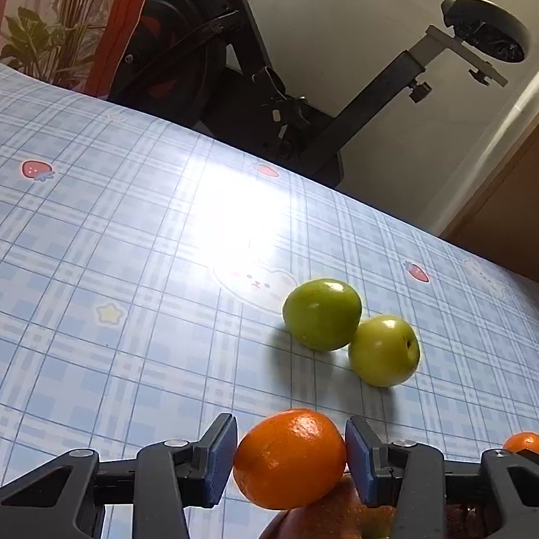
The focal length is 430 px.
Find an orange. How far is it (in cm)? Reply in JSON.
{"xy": [289, 461], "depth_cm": 12.9}
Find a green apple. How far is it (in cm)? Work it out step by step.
Pixel: (321, 312)
Opposite edges: (284, 301), (357, 325)
Span in pixels = √((357 - 284)² + (325 - 301)²) = 77 px
Real span ≈ 4.7 cm
Depth = focal length × real span / span in pixels = 430 × 4.7 / 77 = 26.2 cm
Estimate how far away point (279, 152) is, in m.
0.98
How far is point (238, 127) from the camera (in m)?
1.00
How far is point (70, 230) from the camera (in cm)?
24.7
